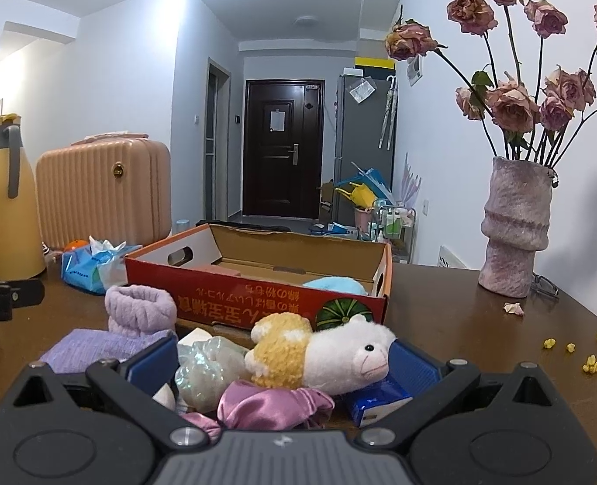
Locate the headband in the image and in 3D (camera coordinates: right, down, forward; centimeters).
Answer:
(139, 310), at (-15.6, 6.5, 28.9)

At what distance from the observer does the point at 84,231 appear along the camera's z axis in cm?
55.7

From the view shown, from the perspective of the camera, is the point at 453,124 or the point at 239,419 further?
the point at 453,124

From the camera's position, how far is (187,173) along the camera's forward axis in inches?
121.00

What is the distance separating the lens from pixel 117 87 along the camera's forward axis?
2.50 meters

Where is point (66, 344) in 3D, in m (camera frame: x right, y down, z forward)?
(-0.220, 0.093, 0.240)

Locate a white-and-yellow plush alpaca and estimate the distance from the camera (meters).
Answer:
[327,356], 0.226 meters

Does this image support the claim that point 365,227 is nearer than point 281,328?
No

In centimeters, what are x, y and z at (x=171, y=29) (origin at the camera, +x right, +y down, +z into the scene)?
(-111.4, -196.7, 233.4)

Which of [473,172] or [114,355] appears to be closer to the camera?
[114,355]

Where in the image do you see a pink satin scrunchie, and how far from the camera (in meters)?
[270, 404], 0.168 meters

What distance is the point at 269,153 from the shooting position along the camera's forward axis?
4694mm

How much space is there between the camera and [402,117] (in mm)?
2496

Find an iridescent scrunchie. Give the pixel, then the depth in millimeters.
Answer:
(205, 369), 221 millimeters

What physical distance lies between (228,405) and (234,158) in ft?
14.81

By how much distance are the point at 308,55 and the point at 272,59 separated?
0.53m

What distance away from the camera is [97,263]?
1.425 feet

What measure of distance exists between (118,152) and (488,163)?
113.2 cm

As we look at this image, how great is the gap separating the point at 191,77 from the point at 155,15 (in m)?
0.78

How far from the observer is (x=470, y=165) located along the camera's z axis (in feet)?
3.87

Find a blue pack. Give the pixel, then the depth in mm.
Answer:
[375,404], 219 mm

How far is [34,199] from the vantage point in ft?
1.49
